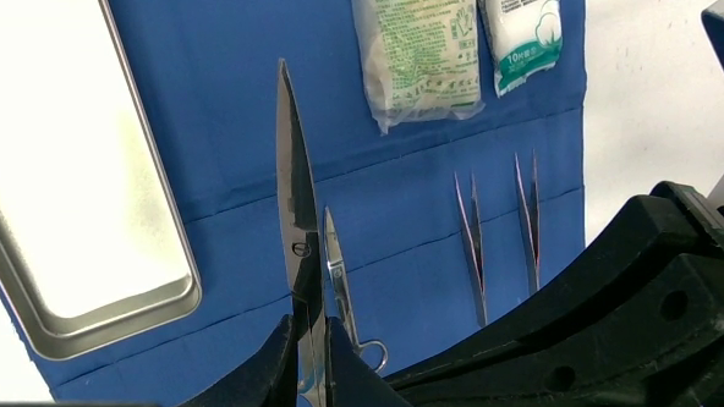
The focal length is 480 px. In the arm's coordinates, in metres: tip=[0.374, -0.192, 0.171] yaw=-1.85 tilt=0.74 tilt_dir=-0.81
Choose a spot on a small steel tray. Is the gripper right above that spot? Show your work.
Small steel tray: pixel (55, 175)
Going straight down, the gripper lands at: (214, 237)
Offset right in the image ~ -0.081 m
Offset up in the image ~ 0.039 m
Image right, in the arm's axes = (cos(yaw), sin(yaw)) = (cos(-1.85), sin(-1.85)) = (-0.276, -0.961)
Image up, in the arm's axes = (-sin(yaw), cos(yaw)) = (0.961, -0.276)
Move = offset right * image right + offset up * image up = -0.081 * (-0.276, -0.961) + 0.039 * (0.961, -0.276) = (0.060, 0.067) m
Goal = tip + move = (0.374, -0.192) + (0.060, 0.067) = (0.434, -0.125) m
Distance to move = sqrt(0.060**2 + 0.067**2) = 0.090 m
Lined up (within 0.02 m)? 0.090 >= 0.02, so no
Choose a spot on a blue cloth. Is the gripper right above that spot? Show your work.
Blue cloth: pixel (204, 37)
Going straight down, the gripper lands at: (214, 237)
Offset right in the image ~ -0.001 m
Offset up in the image ~ 0.111 m
Image right, in the arm's axes = (cos(yaw), sin(yaw)) = (cos(-1.85), sin(-1.85)) = (-0.276, -0.961)
Image up, in the arm's axes = (-sin(yaw), cos(yaw)) = (0.961, -0.276)
Move = offset right * image right + offset up * image up = -0.001 * (-0.276, -0.961) + 0.111 * (0.961, -0.276) = (0.107, -0.030) m
Goal = tip + move = (0.374, -0.192) + (0.107, -0.030) = (0.481, -0.222) m
Distance to move = sqrt(0.107**2 + (-0.030)**2) = 0.111 m
Lined up (within 0.02 m)? 0.111 >= 0.02, so no
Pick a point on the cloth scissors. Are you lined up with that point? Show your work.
Cloth scissors: pixel (338, 273)
Going straight down, the gripper lands at: (214, 237)
Offset right in the image ~ 0.082 m
Offset up in the image ~ -0.031 m
Image right, in the arm's axes = (cos(yaw), sin(yaw)) = (cos(-1.85), sin(-1.85)) = (-0.276, -0.961)
Image up, in the arm's axes = (-sin(yaw), cos(yaw)) = (0.961, -0.276)
Move = offset right * image right + offset up * image up = 0.082 * (-0.276, -0.961) + (-0.031) * (0.961, -0.276) = (-0.052, -0.070) m
Goal = tip + move = (0.374, -0.192) + (-0.052, -0.070) = (0.322, -0.262) m
Distance to move = sqrt((-0.052)**2 + (-0.070)**2) = 0.087 m
Lined up (within 0.02 m)? 0.087 >= 0.02, so no
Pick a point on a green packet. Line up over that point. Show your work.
Green packet: pixel (416, 22)
Going straight down, the gripper lands at: (214, 237)
Offset right in the image ~ 0.113 m
Offset up in the image ~ 0.123 m
Image right, in the arm's axes = (cos(yaw), sin(yaw)) = (cos(-1.85), sin(-1.85)) = (-0.276, -0.961)
Image up, in the arm's axes = (-sin(yaw), cos(yaw)) = (0.961, -0.276)
Move = offset right * image right + offset up * image up = 0.113 * (-0.276, -0.961) + 0.123 * (0.961, -0.276) = (0.087, -0.143) m
Goal = tip + move = (0.374, -0.192) + (0.087, -0.143) = (0.461, -0.335) m
Distance to move = sqrt(0.087**2 + (-0.143)**2) = 0.167 m
Lined up already (within 0.02 m)? 0.167 >= 0.02, so no
